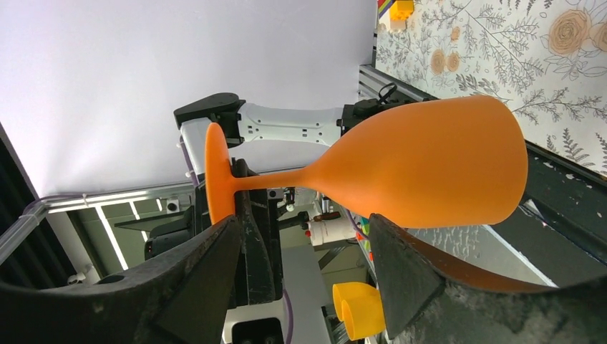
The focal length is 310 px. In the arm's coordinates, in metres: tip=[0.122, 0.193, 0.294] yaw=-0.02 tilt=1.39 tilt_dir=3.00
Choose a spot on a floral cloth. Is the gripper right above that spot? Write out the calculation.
Floral cloth: pixel (517, 50)
Where the gripper would land: (469, 188)
Error right in the image ≈ -0.210 m (measured in the arm's xy plane; from this camera angle, the point appears right of the landing spot)
Error up in the image ≈ -0.024 m (measured in the arm's xy plane; from this camera angle, the point appears above the landing spot)
Image right, in the arm's axes = (cos(yaw), sin(yaw)) = (cos(-0.02), sin(-0.02)) = (1.000, -0.020)
Image up, in the arm's axes = (-sin(yaw), cos(yaw)) = (0.020, 1.000)
Move = error right · image right + error up · image up = -0.210 · (1.000, -0.020) + (-0.024) · (0.020, 1.000) = (-0.210, -0.020) m
Target = tip + move = (0.122, 0.193) + (-0.210, -0.020) = (-0.088, 0.173) m
Distance to move = √((-0.210)² + (-0.020)²) = 0.211 m
Lined up (within 0.02 m)? 0.211 ≥ 0.02, so no
